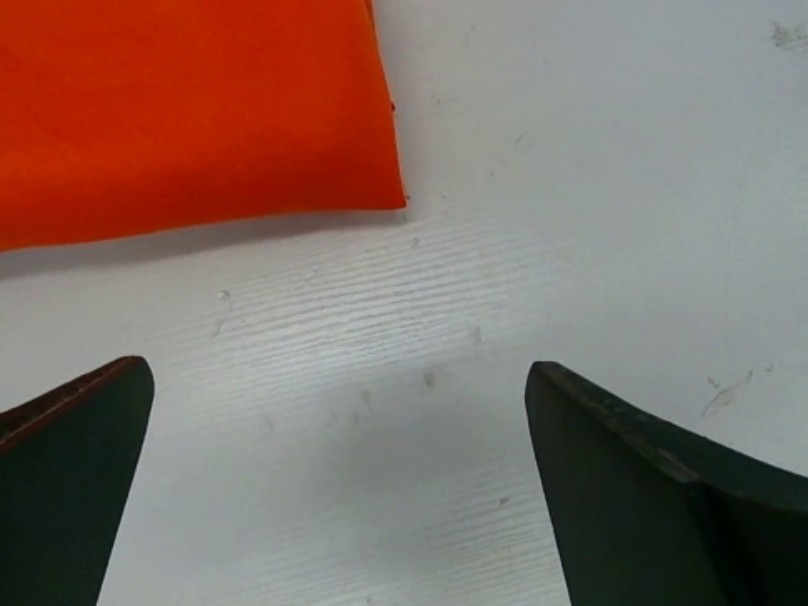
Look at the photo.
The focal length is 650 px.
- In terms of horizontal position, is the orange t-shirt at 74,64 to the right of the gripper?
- Nope.
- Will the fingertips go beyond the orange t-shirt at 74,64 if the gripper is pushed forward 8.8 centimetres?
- Nope.
